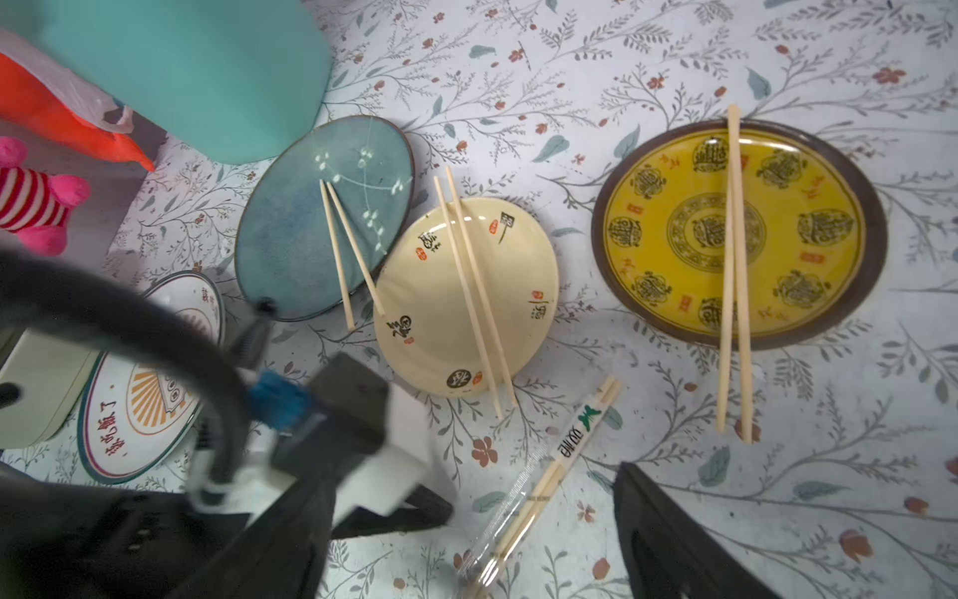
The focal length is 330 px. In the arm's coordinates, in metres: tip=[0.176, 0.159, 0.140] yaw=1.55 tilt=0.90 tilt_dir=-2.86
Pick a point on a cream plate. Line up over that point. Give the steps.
Cream plate: at (424, 331)
Spot straight below the gripper: (553, 459)
Gap right in the image ≈ -0.095 m
Gap up in the image ≈ 0.085 m
Image right, in the arm's axes = (cos(yaw), sin(yaw)) = (cos(1.55), sin(1.55)) = (0.021, 1.000)
Image up, in the arm's axes = (-sin(yaw), cos(yaw)) = (-1.000, 0.021)
Move = gap right * image right + gap up * image up = -0.095 * (0.021, 1.000) + 0.085 * (-1.000, 0.021) = (-0.087, -0.093) m
Goal = tip + move = (0.176, 0.159) + (-0.087, -0.093) = (0.089, 0.066) m
Length of the move = sqrt((-0.087)^2 + (-0.093)^2) = 0.127 m
Lined up before moving (within 0.02 m)? 0.127 >= 0.02, so no
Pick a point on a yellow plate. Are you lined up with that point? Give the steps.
Yellow plate: at (816, 229)
Spot straight below the gripper: (553, 459)
Gap right in the image ≈ 0.168 m
Gap up in the image ≈ 0.121 m
Image right, in the arm's axes = (cos(yaw), sin(yaw)) = (cos(1.55), sin(1.55)) = (0.021, 1.000)
Image up, in the arm's axes = (-sin(yaw), cos(yaw)) = (-1.000, 0.021)
Move = gap right * image right + gap up * image up = 0.168 * (0.021, 1.000) + 0.121 * (-1.000, 0.021) = (-0.117, 0.171) m
Goal = tip + move = (0.176, 0.159) + (-0.117, 0.171) = (0.059, 0.330) m
Length of the move = sqrt((-0.117)^2 + 0.171^2) = 0.207 m
Lined up (within 0.02 m)? 0.207 >= 0.02, so no
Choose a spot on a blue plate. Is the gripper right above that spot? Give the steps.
Blue plate: at (354, 152)
Spot straight below the gripper: (553, 459)
Gap right in the image ≈ -0.188 m
Gap up in the image ≈ 0.277 m
Image right, in the arm's axes = (cos(yaw), sin(yaw)) = (cos(1.55), sin(1.55)) = (0.021, 1.000)
Image up, in the arm's axes = (-sin(yaw), cos(yaw)) = (-1.000, 0.021)
Move = gap right * image right + gap up * image up = -0.188 * (0.021, 1.000) + 0.277 * (-1.000, 0.021) = (-0.281, -0.182) m
Goal = tip + move = (0.176, 0.159) + (-0.281, -0.182) = (-0.105, -0.023) m
Length of the move = sqrt((-0.281)^2 + (-0.182)^2) = 0.335 m
Lined up (within 0.02 m)? 0.335 >= 0.02, so no
